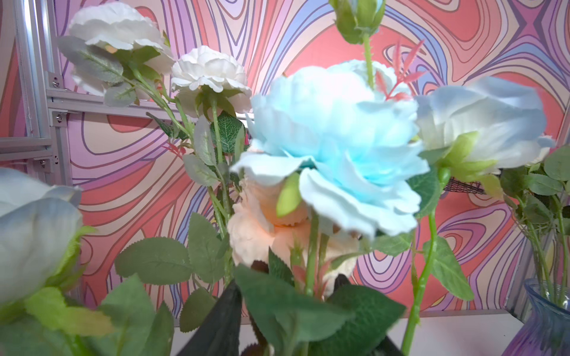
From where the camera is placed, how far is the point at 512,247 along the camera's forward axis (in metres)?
0.597

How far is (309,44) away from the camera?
17.66 inches

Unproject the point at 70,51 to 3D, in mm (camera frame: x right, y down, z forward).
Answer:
(-163, -86, 149)

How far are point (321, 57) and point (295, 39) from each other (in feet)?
0.228

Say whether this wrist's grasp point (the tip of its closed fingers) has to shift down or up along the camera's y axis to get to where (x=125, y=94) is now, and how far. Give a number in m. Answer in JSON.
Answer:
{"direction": "up", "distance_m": 0.121}

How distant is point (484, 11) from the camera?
47.8 centimetres

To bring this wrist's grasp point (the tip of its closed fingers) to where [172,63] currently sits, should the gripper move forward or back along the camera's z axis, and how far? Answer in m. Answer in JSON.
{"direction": "forward", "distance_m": 0.102}

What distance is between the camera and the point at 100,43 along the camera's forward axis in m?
0.152

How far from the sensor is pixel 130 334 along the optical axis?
0.353ft

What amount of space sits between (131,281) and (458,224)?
2.427 ft

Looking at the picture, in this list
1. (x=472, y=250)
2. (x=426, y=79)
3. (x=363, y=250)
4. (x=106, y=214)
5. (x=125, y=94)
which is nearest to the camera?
(x=363, y=250)

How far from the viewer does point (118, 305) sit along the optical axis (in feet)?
0.355

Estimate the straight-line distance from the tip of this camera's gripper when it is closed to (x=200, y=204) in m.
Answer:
0.428

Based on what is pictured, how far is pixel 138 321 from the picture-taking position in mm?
110

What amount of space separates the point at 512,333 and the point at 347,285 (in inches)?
31.62

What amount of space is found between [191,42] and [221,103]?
0.324 metres

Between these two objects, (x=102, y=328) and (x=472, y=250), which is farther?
(x=472, y=250)

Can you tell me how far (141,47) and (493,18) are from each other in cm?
74.4

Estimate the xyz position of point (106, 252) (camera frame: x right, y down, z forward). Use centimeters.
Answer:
(-41.4, 16.7, 45.6)

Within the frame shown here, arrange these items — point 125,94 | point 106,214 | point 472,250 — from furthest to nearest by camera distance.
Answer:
point 472,250, point 106,214, point 125,94

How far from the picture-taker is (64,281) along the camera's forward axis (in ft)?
0.334

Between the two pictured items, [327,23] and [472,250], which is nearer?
[327,23]

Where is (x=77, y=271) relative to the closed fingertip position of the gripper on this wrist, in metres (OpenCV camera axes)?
(-0.118, 0.000, 0.018)

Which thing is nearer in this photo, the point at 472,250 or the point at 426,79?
the point at 426,79

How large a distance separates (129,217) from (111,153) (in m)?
0.138

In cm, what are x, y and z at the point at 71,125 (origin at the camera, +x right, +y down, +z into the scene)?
(-43.9, -9.3, 40.4)

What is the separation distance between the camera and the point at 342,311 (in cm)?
6.2
